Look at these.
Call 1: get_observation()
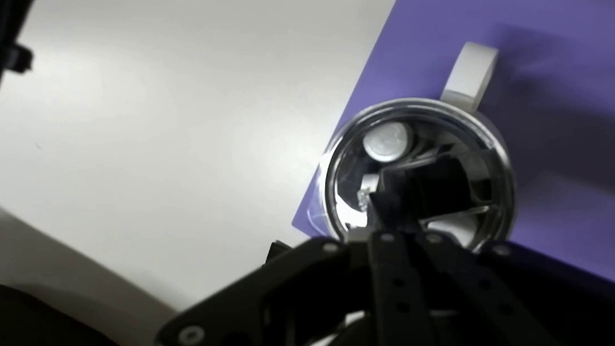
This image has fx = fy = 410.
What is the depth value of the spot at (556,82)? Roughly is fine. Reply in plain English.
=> Somewhere near 24 centimetres.
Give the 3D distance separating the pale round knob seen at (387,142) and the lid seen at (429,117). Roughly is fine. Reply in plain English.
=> Roughly 2 centimetres.
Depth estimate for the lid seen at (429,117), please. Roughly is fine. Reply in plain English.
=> Estimated at 18 centimetres.
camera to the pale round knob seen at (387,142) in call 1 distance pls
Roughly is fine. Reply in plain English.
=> The camera is 18 centimetres from the pale round knob seen at (387,142) in call 1.
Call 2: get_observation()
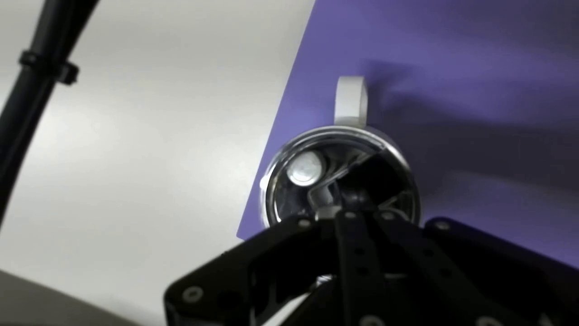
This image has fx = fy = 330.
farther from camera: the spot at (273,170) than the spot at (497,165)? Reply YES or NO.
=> NO
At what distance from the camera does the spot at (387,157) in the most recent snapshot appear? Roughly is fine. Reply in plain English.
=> About 16 centimetres.
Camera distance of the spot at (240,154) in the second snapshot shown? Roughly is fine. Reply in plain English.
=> About 30 centimetres.
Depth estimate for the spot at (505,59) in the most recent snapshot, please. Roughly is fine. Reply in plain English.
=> Somewhere near 23 centimetres.
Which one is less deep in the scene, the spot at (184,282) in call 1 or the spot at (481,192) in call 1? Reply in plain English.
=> The closer one is the spot at (481,192) in call 1.
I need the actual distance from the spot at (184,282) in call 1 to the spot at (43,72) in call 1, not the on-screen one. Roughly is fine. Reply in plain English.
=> approx 25 centimetres
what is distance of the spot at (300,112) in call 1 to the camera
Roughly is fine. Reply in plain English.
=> Somewhere near 31 centimetres.
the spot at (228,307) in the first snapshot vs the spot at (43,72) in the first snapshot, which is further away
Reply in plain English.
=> The spot at (43,72) in the first snapshot lies farther out.
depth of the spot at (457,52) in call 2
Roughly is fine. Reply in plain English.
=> Somewhere near 24 centimetres.
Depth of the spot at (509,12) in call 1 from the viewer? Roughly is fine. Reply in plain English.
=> 24 centimetres or so.
